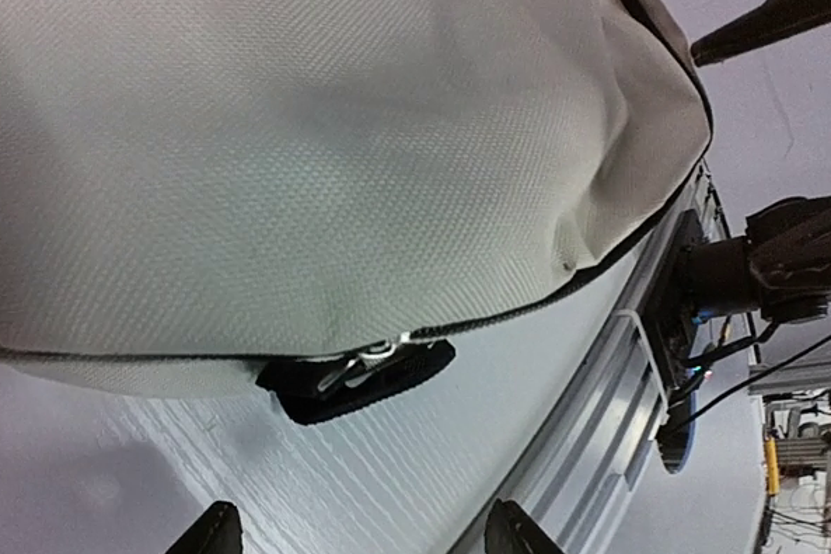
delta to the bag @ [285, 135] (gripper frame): 1.3 cm to the left, 7.7 cm up and 0.7 cm forward
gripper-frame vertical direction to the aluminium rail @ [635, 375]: Down
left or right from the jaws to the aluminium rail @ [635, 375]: Right
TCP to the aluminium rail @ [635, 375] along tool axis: 16.2 cm
